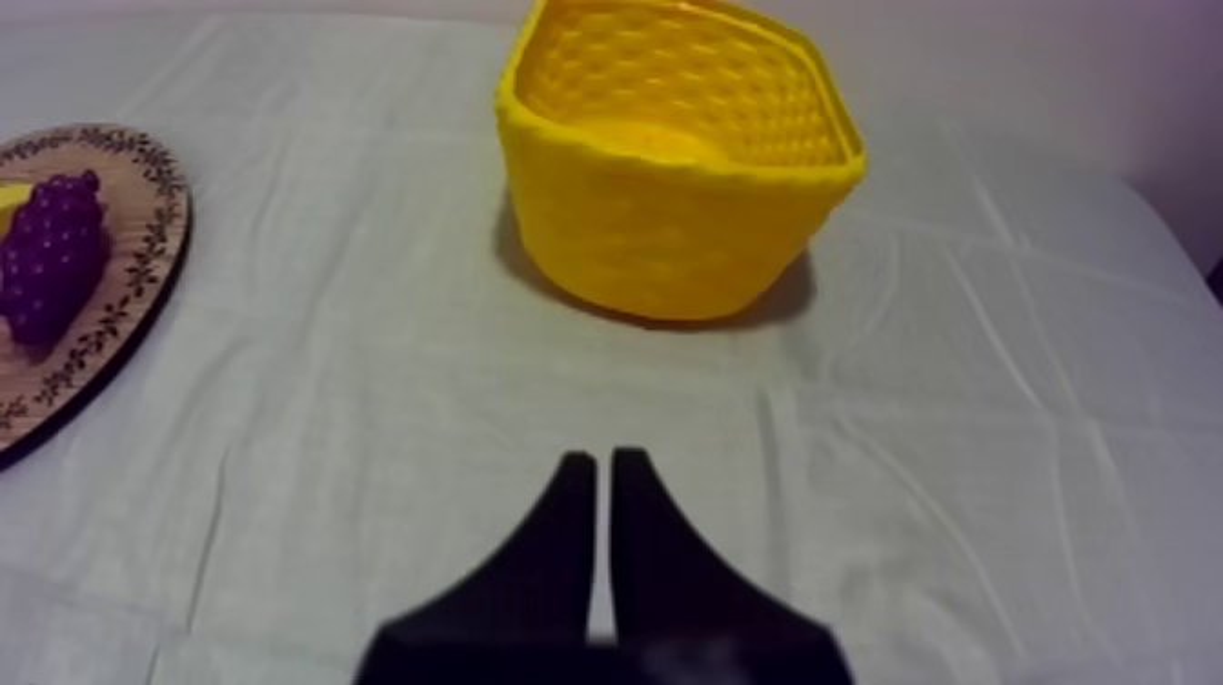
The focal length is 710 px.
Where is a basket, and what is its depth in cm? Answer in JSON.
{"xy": [659, 210], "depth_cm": 30.1}
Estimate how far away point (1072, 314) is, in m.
0.457
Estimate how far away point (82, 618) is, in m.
0.203
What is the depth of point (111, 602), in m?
0.212
